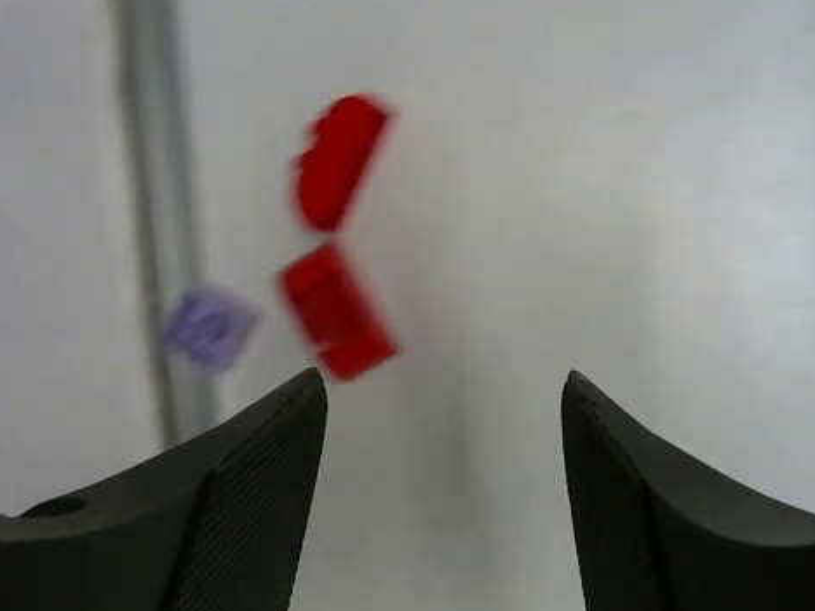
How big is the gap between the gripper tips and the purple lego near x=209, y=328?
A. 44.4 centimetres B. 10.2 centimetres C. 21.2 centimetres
C
